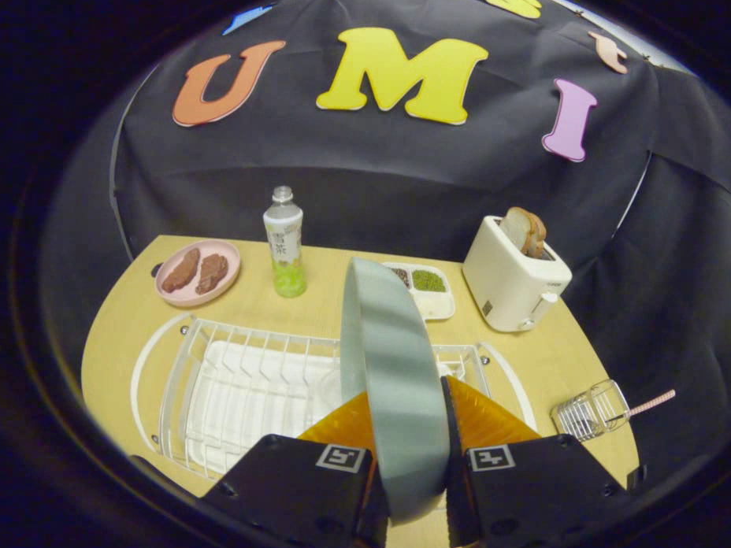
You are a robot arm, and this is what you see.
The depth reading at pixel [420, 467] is 0.060 m.
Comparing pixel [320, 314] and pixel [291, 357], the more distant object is pixel [320, 314].
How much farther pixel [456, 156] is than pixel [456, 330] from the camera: 0.074 m.
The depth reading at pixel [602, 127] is 0.348 m.
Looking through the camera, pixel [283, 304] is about 0.470 m away.
